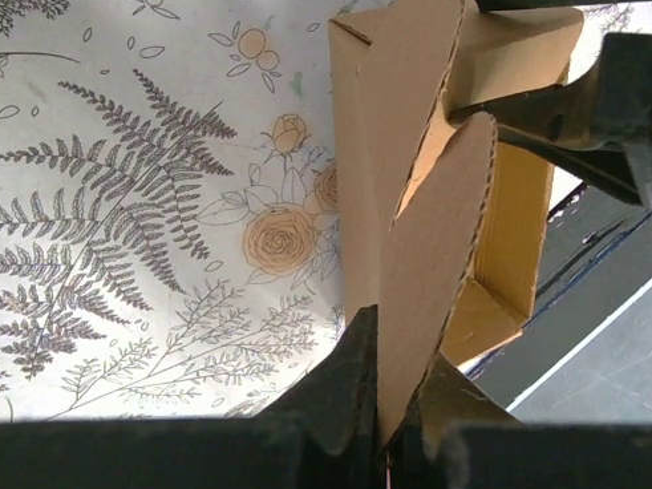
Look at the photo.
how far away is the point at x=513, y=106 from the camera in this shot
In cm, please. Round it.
17
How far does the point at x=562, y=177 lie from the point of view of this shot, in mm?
343
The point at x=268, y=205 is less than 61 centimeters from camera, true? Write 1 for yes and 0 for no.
1
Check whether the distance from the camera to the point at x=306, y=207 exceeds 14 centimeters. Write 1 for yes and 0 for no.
1
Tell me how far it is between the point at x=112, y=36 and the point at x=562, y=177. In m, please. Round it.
0.26
